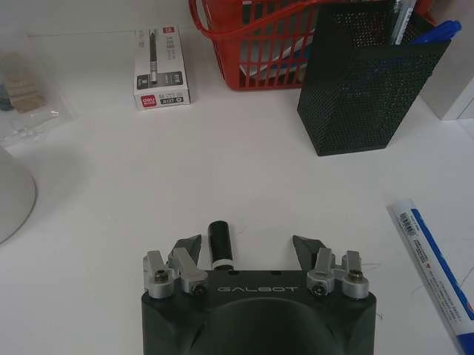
<question>Could you tell me whether the black pen holder at (363, 85) would fit into a gap 200 millimetres wide?</question>
<answer>Yes.</answer>
<question>Distance of the red basket at (262, 37) from the lens? Give it in millimetres. Digits only.</question>
<answer>278</answer>
